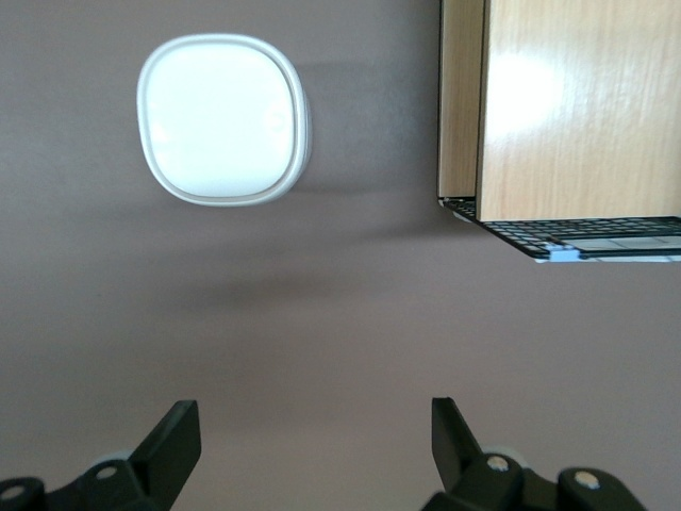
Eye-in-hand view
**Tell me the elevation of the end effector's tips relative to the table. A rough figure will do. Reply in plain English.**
I'd estimate 13 inches.

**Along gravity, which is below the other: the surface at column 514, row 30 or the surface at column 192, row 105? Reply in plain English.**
It's the surface at column 192, row 105.

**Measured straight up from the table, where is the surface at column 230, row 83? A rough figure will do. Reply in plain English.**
It's 5 inches up.

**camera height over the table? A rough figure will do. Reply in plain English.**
It's 19 inches up.

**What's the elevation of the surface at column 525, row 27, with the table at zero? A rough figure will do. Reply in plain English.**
Its height is 6 inches.

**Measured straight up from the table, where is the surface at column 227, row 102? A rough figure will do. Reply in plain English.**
Its height is 5 inches.

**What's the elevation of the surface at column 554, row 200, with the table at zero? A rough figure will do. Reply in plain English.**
Its height is 6 inches.

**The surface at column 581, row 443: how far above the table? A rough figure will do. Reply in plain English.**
Its height is 0 inches.

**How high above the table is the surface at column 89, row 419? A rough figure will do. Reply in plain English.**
It's 0 inches up.

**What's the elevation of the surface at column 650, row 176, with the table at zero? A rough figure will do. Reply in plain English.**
Its height is 6 inches.

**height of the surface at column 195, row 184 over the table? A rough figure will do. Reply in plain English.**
It's 5 inches up.

